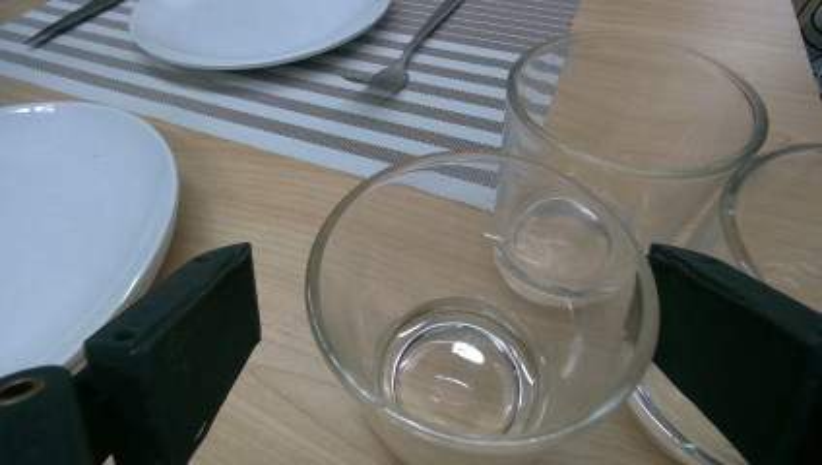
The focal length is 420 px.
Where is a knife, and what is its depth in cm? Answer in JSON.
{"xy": [49, 33], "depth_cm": 33.6}
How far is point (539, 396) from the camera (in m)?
0.13
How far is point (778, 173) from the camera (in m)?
0.11
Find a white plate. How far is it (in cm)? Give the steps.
Pixel: (210, 33)
Edges: (132, 34), (357, 34)
Span in the image = 357 - 132 = 225 px
Actual span ~ 16.5 cm
Distance from the camera = focal length * actual span / span in the image = 420 * 16.5 / 225 = 30.8 cm
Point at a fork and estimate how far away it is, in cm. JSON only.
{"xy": [388, 80], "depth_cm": 28.0}
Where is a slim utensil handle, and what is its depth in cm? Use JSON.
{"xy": [423, 33], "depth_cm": 31.3}
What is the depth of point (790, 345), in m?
0.06
